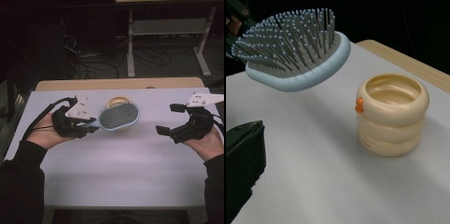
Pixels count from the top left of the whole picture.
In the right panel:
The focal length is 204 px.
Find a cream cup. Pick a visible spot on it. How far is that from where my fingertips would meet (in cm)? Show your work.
Where the fingertips would meet: pixel (359, 123), depth: about 11.2 cm
Cream cup: pixel (392, 114), depth: about 25.6 cm
Forward = object depth - fingertip depth = 25.6 - 11.2 = 14.4 cm
Right of the fingertips: about 5.3 cm
Down from the fingertips: about -0.3 cm
Distance = sqrt(forward^2 + right^2 + down^2) = sqrt(14.4^2 + 5.3^2 + (-0.3)^2) = 15.3 cm
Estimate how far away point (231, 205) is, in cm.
6.5
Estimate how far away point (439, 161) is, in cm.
30.5
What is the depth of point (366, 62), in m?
0.55
